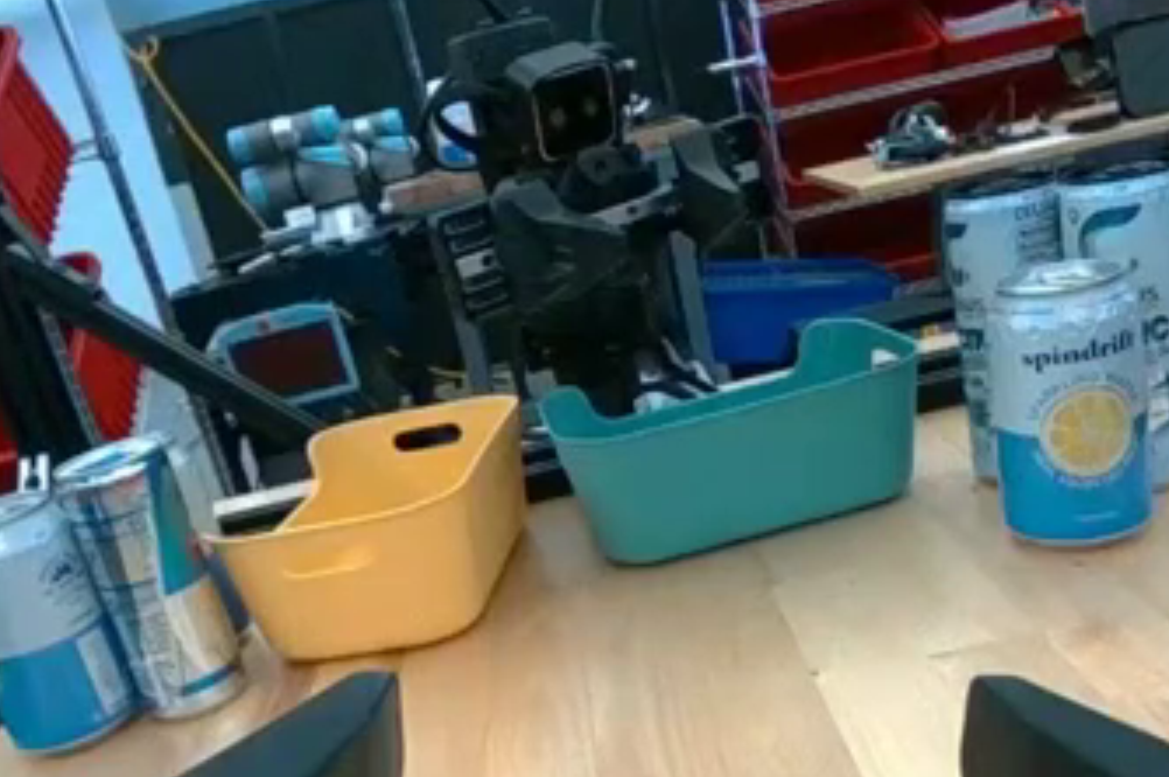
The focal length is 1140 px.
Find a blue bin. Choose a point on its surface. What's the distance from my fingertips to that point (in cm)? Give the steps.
Where the fingertips would meet: pixel (691, 713), depth ≈ 10.9 cm
Blue bin: pixel (705, 474), depth ≈ 59.8 cm
Forward = object depth − fingertip depth = 59.8 − 10.9 = 48.9 cm
Right of the fingertips ≈ 5.5 cm
Down from the fingertips ≈ -4.3 cm
Distance = √(forward² + right² + down²) = √(48.9² + 5.5² + (-4.3)²) = 49.4 cm
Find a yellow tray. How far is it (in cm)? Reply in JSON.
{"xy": [372, 579], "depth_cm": 56.4}
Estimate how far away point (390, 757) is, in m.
0.099
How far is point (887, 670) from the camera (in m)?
0.464
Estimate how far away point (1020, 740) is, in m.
0.095
